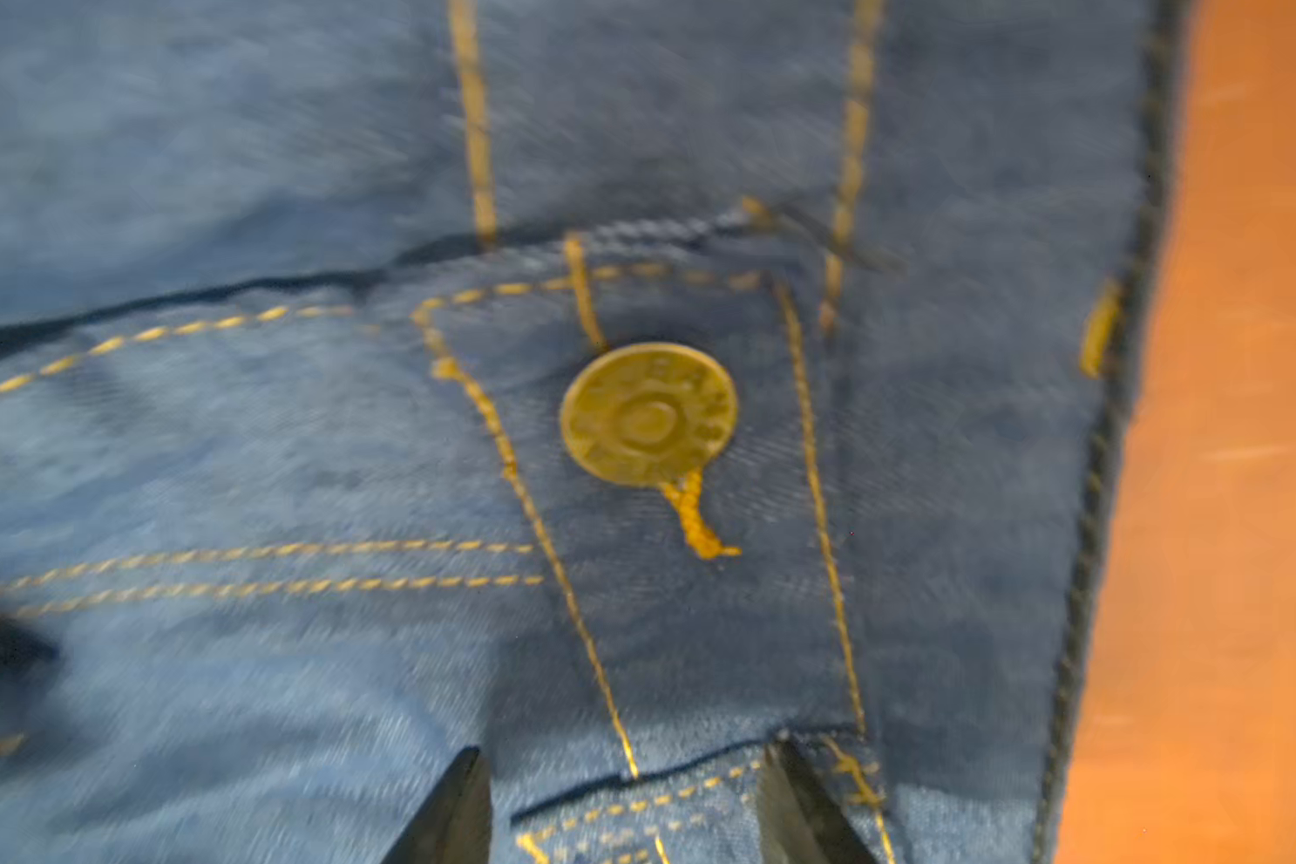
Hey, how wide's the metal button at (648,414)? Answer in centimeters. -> Best guess: 2.4 centimeters.
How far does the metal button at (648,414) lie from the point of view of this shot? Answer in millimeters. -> Estimated at 78 millimeters.
